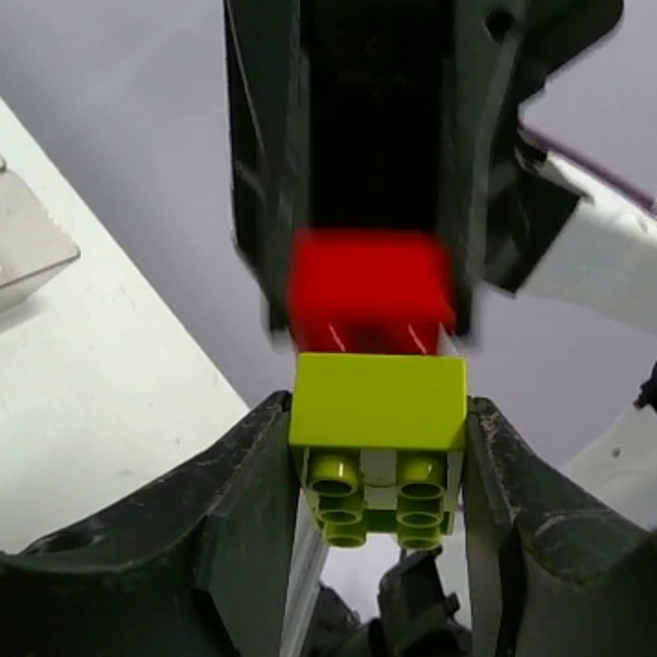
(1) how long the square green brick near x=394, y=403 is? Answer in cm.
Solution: 3.2 cm
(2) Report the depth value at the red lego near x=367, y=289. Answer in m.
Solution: 0.143 m
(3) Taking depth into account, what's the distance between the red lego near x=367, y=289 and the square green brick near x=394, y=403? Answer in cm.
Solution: 2.5 cm
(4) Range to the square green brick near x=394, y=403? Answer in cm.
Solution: 13.1 cm
